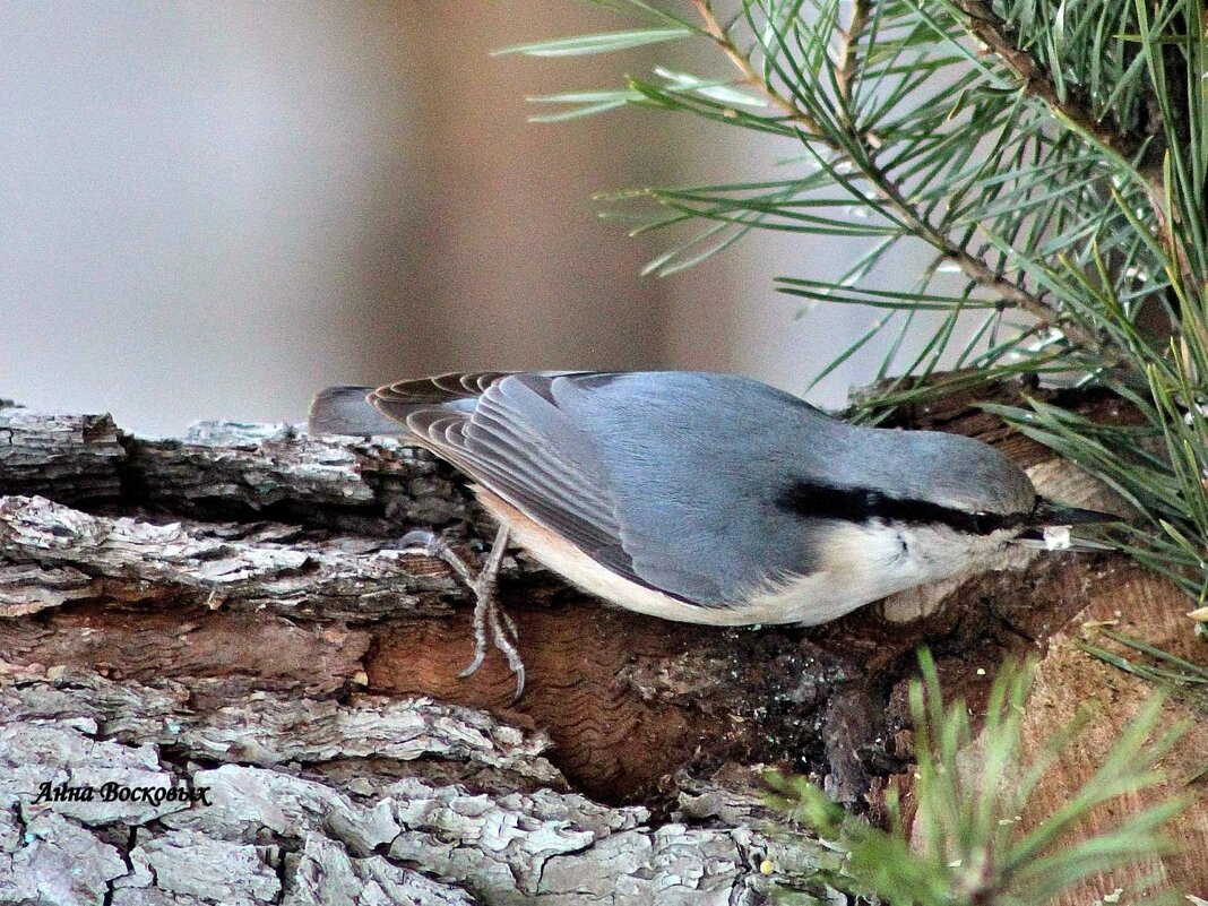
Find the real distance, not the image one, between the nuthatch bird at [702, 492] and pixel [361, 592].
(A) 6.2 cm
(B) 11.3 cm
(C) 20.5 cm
(A) 6.2 cm
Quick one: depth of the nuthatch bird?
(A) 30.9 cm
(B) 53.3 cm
(A) 30.9 cm
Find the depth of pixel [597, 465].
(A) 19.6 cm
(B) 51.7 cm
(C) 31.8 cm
(C) 31.8 cm
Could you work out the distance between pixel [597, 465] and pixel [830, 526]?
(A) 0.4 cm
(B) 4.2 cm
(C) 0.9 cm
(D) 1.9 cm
(B) 4.2 cm
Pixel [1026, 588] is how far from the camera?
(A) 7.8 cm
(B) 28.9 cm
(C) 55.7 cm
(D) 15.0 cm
(B) 28.9 cm
